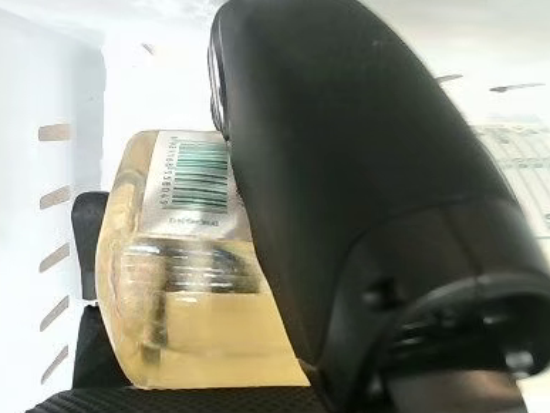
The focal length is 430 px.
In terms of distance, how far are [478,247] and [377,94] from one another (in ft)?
0.074

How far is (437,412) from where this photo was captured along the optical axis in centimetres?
5.1

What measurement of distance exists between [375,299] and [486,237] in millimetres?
13

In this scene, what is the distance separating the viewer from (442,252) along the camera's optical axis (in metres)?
0.048

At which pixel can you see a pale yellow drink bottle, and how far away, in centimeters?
(185,272), 7.4 centimeters

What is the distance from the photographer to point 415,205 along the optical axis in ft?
0.164

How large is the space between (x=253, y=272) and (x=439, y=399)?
0.109 feet

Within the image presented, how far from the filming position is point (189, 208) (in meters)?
0.076

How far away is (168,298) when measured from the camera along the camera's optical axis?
75 mm

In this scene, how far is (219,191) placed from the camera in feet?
0.256

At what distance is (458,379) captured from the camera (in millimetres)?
53

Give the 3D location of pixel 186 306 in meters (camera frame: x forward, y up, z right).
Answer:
(0.076, -0.018, -0.016)

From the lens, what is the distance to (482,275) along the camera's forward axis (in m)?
0.047

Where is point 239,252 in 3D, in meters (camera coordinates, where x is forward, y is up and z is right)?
(0.073, -0.008, -0.006)
